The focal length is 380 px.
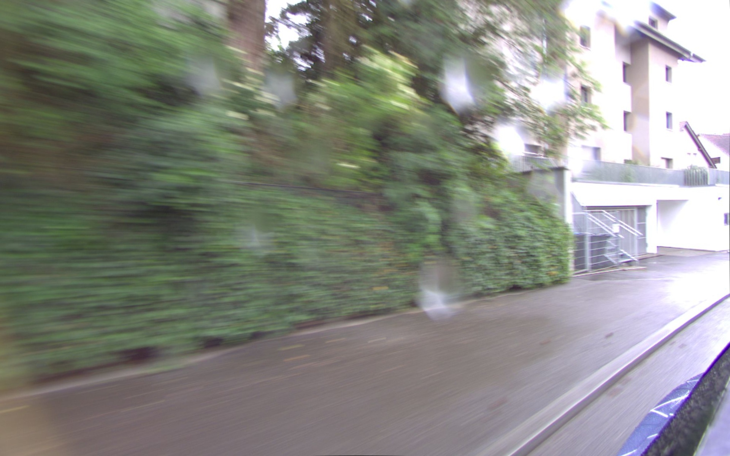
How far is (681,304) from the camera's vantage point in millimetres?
6734

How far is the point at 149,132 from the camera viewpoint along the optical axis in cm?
349

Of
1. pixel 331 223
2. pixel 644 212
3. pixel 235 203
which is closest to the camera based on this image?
pixel 235 203

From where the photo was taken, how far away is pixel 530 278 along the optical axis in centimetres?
765

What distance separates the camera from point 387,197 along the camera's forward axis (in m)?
5.83

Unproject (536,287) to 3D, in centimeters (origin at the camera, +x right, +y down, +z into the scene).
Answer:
(379, 132, 813)

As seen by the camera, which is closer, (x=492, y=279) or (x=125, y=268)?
(x=125, y=268)

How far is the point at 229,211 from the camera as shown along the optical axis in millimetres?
4136

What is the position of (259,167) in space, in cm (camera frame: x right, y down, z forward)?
(-159, -86, 599)

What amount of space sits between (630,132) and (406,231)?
23318 millimetres

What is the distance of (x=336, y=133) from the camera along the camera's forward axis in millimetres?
4971

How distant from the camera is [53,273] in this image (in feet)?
9.86

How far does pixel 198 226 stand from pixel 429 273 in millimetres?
3714

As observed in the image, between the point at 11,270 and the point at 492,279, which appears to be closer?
the point at 11,270

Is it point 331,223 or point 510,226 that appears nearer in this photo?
point 331,223

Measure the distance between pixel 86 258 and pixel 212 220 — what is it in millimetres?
1094

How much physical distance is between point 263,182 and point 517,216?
213 inches

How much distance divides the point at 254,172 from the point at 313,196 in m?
1.27

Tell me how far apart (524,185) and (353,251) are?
18.9 ft

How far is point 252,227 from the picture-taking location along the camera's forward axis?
4259mm

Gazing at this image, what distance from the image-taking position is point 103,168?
11.5ft

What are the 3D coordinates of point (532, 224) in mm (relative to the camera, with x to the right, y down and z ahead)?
(3672, 18, 8056)

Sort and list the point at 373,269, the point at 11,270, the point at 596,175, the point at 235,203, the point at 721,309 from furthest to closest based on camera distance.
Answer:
the point at 596,175
the point at 721,309
the point at 373,269
the point at 235,203
the point at 11,270
